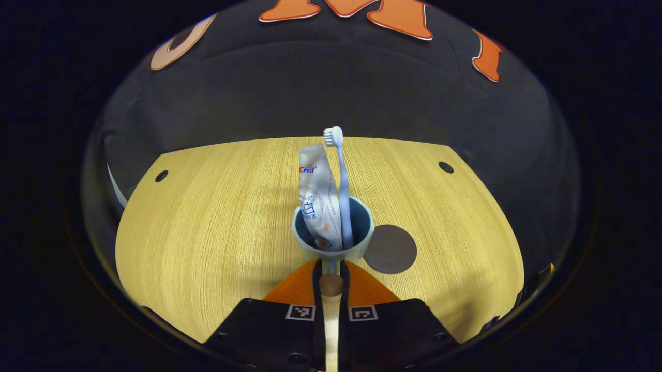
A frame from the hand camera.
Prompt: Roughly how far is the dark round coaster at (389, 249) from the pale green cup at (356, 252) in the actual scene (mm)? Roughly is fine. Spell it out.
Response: One hundred twenty-one millimetres

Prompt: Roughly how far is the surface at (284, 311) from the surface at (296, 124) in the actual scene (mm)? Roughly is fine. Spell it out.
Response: Four hundred eighteen millimetres

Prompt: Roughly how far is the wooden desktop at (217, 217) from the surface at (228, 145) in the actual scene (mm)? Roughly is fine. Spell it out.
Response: Two hundred eighty-eight millimetres

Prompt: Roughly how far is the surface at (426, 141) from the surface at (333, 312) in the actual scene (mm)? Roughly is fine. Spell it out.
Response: Six hundred millimetres

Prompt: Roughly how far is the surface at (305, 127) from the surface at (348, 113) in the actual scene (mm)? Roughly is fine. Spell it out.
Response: One hundred seventeen millimetres

